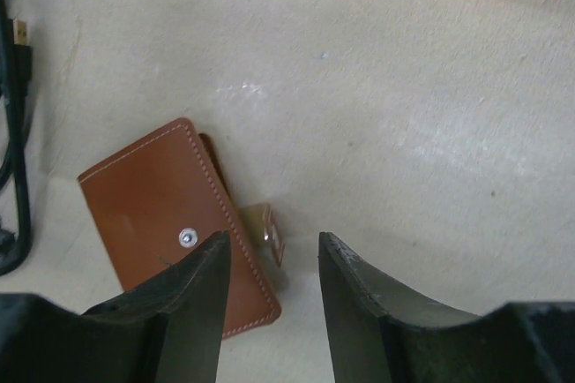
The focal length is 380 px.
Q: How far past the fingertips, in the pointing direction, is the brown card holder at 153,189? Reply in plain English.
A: The remaining forward travel before the fingers are even with the brown card holder at 153,189 is 39 mm.
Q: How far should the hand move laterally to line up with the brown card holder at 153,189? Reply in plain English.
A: Centering the tool tip on the brown card holder at 153,189 calls for a sideways translation of 58 mm to the left.
